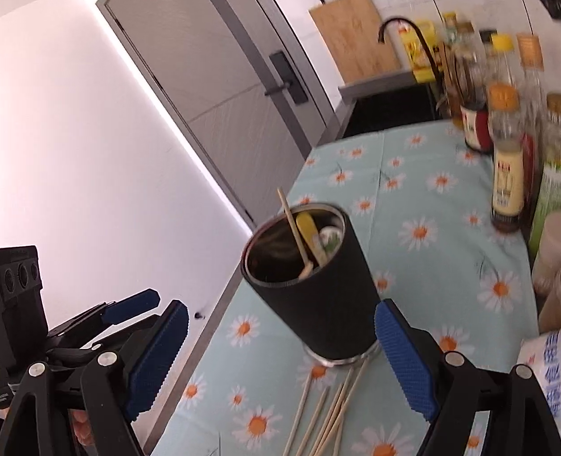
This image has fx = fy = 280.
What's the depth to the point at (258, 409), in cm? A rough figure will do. 29cm
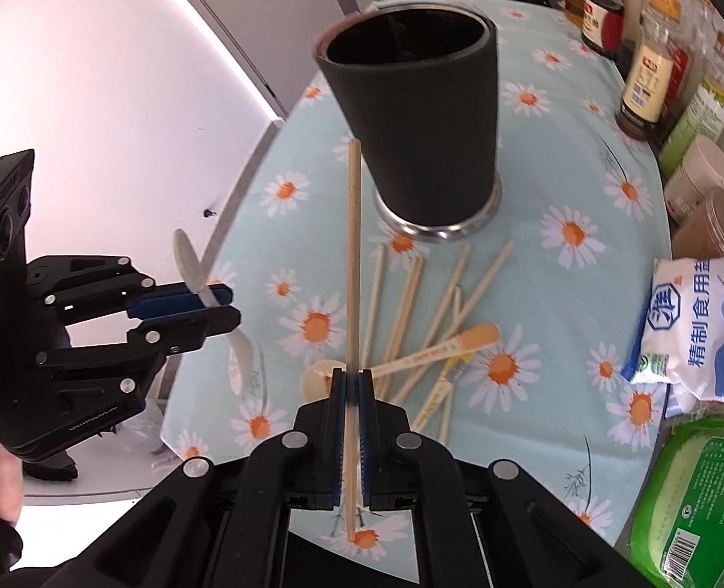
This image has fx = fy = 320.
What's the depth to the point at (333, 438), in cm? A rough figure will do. 8cm
